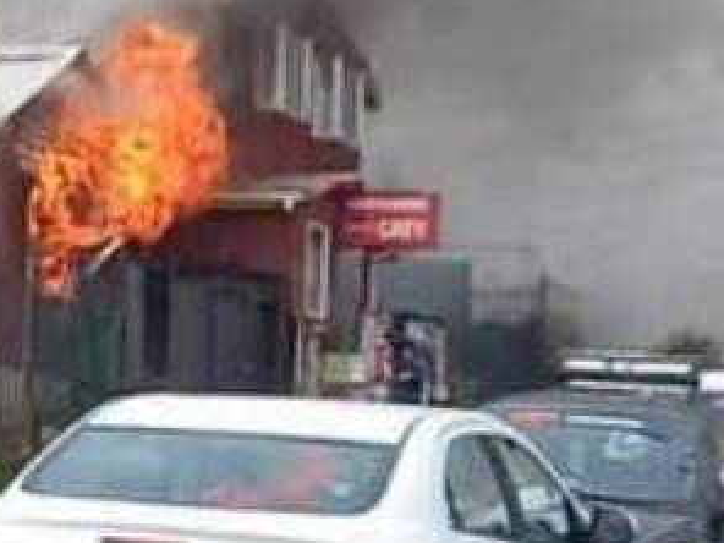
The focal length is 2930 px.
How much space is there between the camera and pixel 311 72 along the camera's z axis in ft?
122

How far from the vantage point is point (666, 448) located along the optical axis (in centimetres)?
1321

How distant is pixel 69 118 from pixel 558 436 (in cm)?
2013

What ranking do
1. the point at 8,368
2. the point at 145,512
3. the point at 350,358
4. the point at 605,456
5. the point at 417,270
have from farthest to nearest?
1. the point at 417,270
2. the point at 350,358
3. the point at 8,368
4. the point at 605,456
5. the point at 145,512

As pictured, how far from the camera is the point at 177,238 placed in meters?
36.7

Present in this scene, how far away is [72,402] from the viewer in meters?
30.5

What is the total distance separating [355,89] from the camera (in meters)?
38.7

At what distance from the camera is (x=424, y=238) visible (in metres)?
37.2

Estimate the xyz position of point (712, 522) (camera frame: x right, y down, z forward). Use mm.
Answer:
(1479, 1059, 12568)

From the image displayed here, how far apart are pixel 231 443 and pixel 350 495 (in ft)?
1.89

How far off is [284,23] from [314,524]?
24.8 m

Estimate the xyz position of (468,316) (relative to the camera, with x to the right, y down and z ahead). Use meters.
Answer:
(1.58, 0.68, 44.12)

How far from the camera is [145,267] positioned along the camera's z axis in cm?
3432

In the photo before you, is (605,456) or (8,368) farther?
(8,368)

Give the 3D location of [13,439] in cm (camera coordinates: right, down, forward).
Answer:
(-333, 161, 2791)

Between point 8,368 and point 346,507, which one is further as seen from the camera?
point 8,368

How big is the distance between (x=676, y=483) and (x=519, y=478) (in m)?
3.23

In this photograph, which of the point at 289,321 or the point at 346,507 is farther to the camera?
the point at 289,321

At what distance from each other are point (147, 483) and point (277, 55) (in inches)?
1036

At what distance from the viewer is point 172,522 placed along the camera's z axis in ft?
27.3

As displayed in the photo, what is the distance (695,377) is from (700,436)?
13.9 ft

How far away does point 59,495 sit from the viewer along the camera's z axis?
348 inches

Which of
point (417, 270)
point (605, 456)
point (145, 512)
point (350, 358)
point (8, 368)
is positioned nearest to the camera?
point (145, 512)
